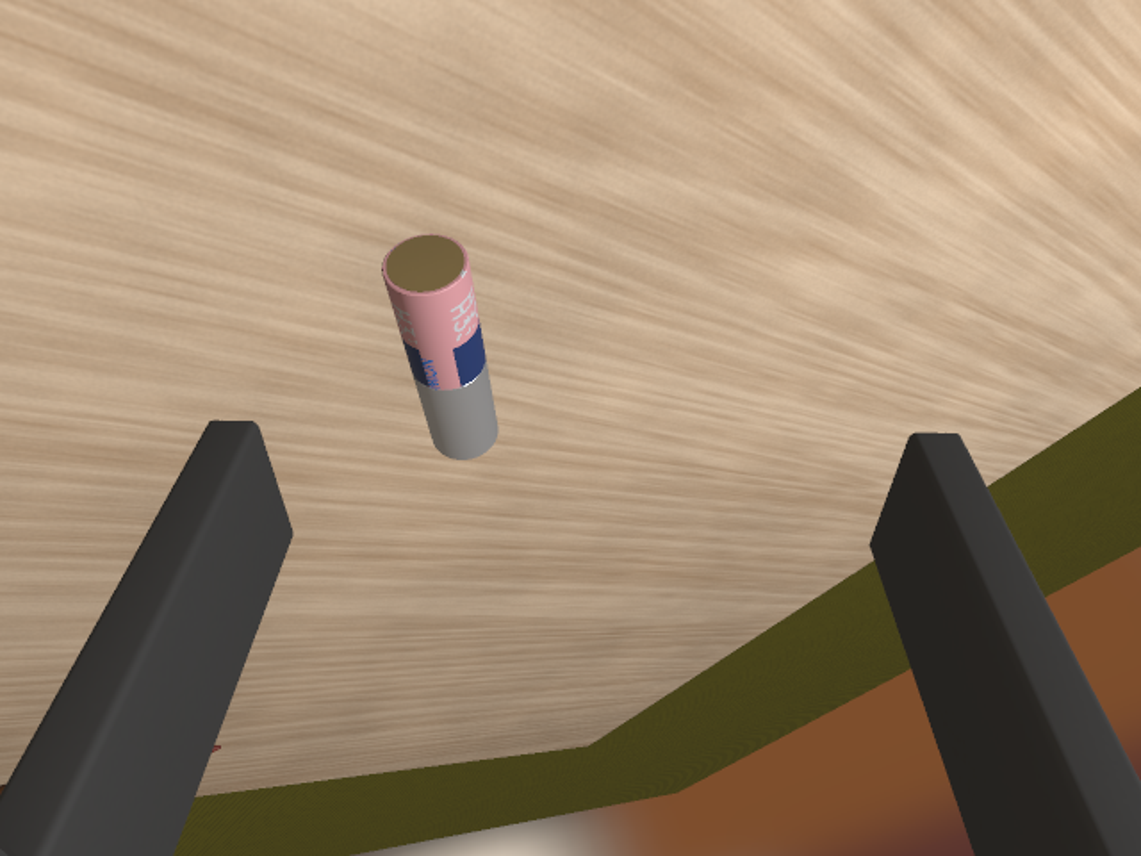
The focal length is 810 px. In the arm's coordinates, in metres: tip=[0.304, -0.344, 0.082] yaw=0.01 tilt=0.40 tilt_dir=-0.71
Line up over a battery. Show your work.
Battery: at (443, 341)
Spot straight below the gripper: (492, 226)
Offset right in the image: about -0.013 m
Offset up in the image: about -0.010 m
Image right, in the arm's axes = (cos(yaw), sin(yaw)) = (cos(0.01), sin(0.01)) = (1.000, 0.010)
Image up, in the arm's axes = (-sin(yaw), cos(yaw)) = (-0.010, 1.000)
Move = offset right * image right + offset up * image up = -0.013 * (1.000, 0.010) + (-0.010) * (-0.010, 1.000) = (-0.013, -0.010) m
New position = tip + move = (0.304, -0.344) + (-0.013, -0.010) = (0.291, -0.354) m
Distance to move = sqrt((-0.013)^2 + (-0.010)^2) = 0.016 m
Lined up to begin with (within 0.02 m)? 0.016 < 0.02, so yes
